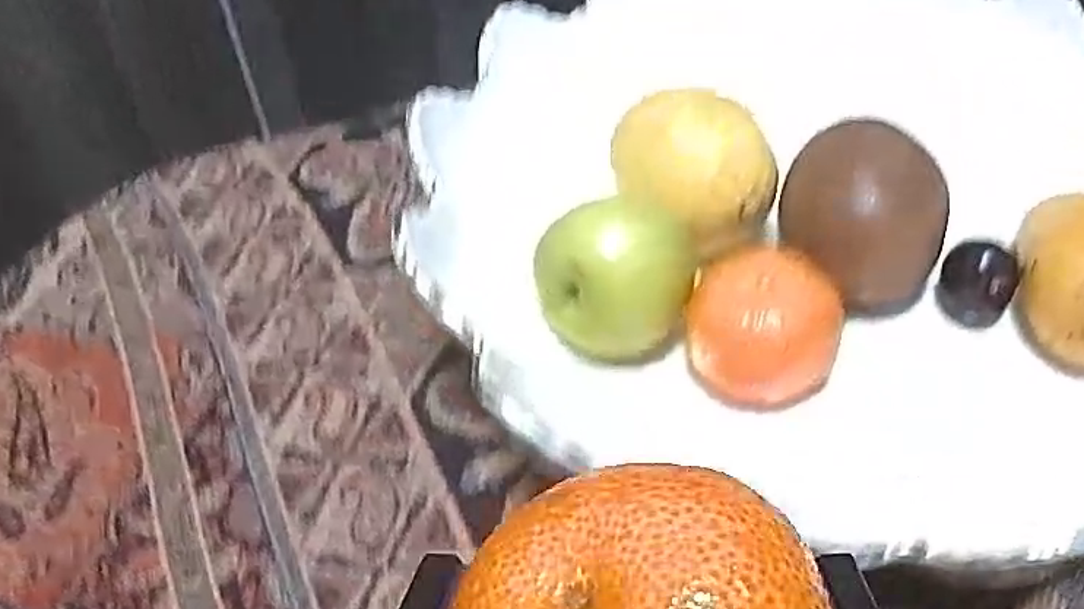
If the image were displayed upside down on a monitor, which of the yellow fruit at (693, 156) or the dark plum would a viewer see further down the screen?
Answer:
The yellow fruit
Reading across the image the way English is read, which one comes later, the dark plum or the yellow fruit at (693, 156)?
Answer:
The dark plum
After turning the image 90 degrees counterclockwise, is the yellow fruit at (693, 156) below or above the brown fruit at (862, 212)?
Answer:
Below
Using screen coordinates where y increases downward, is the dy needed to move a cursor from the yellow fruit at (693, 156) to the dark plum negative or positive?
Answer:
Positive
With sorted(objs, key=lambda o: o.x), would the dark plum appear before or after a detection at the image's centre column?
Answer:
After
